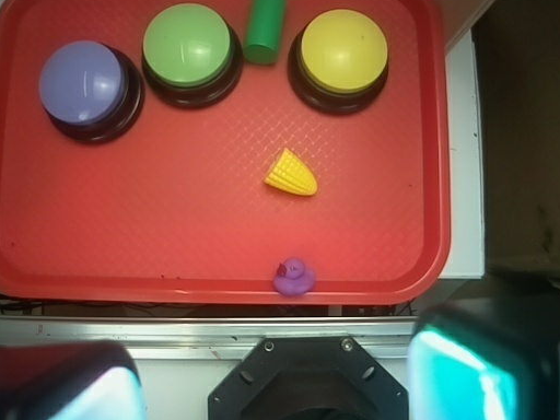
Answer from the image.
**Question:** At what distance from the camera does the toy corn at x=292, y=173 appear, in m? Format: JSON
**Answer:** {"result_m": 0.288}

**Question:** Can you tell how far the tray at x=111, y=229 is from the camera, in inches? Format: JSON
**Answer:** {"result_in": 12.0}

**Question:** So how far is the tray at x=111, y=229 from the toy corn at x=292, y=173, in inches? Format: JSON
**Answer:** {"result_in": 6.4}

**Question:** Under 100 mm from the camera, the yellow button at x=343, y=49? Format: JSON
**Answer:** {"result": false}

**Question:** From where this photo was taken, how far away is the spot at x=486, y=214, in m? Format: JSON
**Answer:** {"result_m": 0.324}

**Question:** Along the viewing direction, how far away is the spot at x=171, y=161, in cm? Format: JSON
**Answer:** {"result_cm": 31.2}

